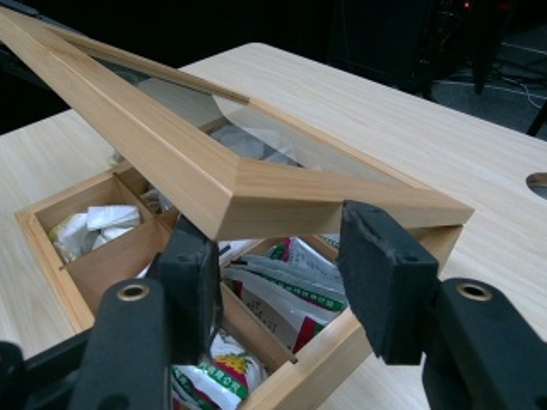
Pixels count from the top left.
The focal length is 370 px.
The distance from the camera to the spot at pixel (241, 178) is 3.4 in.
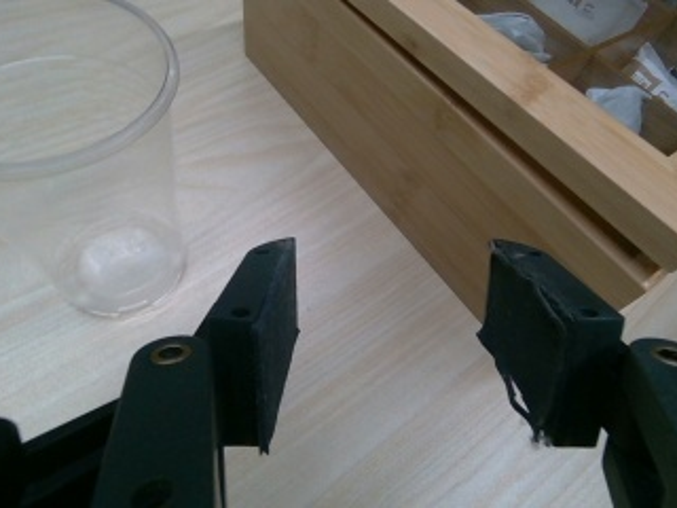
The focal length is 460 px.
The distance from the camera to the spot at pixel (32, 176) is 3.8 in.
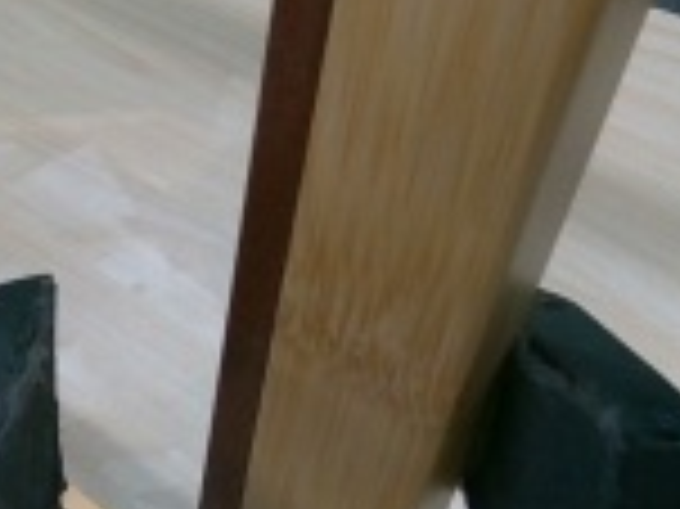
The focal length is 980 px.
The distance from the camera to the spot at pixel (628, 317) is 11.1 in.
